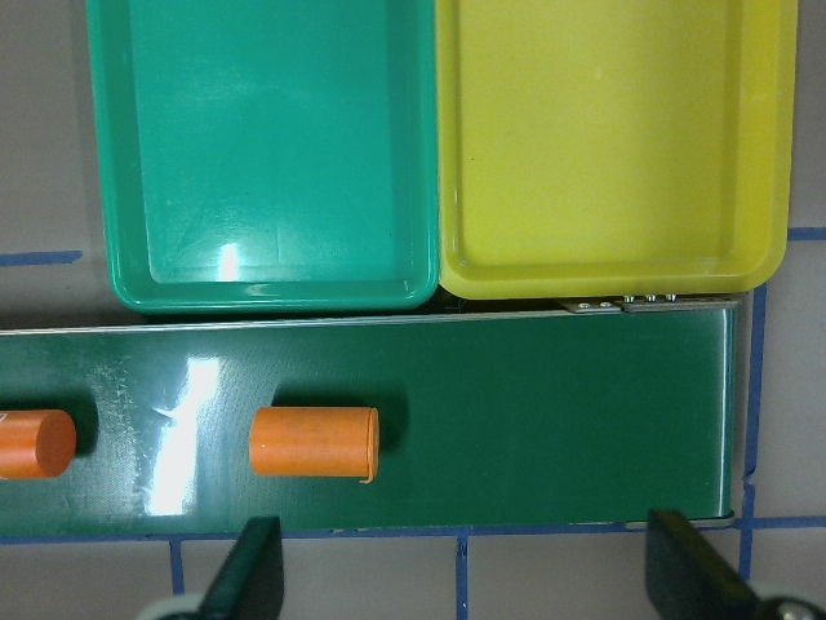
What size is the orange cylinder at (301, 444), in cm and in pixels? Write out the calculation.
True size ≈ 8.6 cm
Edges: (249, 444), (378, 444)
Size in pixels = 378 - 249 = 129 px
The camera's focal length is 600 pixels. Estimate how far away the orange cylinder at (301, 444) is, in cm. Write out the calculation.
Depth = focal length × true size / size in pixels = 600 × 8.6 / 129 = 40.0 cm
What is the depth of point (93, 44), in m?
0.439
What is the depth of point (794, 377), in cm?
48.1
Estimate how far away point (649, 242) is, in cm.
46.8
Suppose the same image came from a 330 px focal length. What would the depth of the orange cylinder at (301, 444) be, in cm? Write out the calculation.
Depth = focal length × true size / size in pixels = 330 × 8.6 / 129 = 22.0 cm
